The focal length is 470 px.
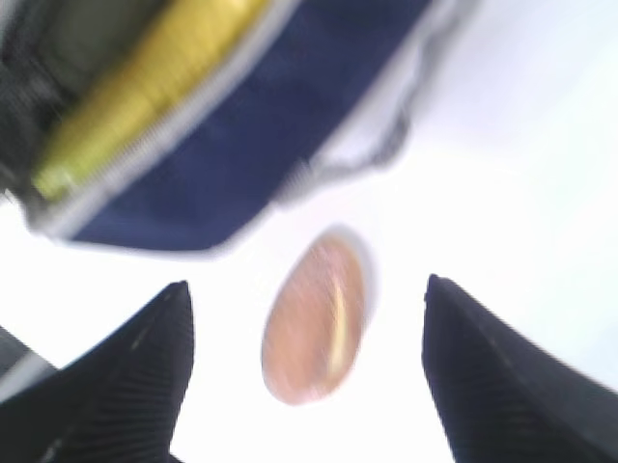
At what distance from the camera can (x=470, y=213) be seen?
32.7 cm

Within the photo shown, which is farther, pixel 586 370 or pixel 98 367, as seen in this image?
pixel 586 370

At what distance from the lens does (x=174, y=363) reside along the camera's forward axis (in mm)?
104

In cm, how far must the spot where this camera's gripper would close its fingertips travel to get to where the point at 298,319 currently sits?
22.8

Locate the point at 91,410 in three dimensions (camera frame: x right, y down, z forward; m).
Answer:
(-0.031, 0.028, 0.068)

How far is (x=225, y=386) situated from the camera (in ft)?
1.17

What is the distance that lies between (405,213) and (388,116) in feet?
0.23

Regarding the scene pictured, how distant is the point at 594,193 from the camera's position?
316mm

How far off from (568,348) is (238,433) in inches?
9.47

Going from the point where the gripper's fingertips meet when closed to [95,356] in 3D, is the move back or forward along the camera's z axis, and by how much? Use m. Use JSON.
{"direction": "back", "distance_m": 0.037}

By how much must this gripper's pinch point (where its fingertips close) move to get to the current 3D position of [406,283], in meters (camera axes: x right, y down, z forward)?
(0.068, 0.023, 0.214)

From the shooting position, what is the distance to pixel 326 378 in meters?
0.34

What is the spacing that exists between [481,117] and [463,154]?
0.03 m

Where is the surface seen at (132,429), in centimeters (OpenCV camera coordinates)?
(-3.1, 3.7, 8.3)

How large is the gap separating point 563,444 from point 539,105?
0.998 feet

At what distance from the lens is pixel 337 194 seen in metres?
0.34

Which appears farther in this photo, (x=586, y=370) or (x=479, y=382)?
(x=586, y=370)

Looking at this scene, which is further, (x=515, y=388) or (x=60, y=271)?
(x=60, y=271)

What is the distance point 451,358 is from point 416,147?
0.812 feet

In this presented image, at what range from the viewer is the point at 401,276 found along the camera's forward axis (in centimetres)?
33.5

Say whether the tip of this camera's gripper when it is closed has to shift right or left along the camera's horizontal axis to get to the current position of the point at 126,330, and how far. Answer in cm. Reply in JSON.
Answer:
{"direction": "left", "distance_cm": 3.5}

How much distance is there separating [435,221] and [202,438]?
23.7cm

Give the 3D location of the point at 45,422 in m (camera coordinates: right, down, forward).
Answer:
(-0.036, 0.028, 0.065)

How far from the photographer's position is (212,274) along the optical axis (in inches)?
13.94

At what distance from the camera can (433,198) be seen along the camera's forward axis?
0.33m
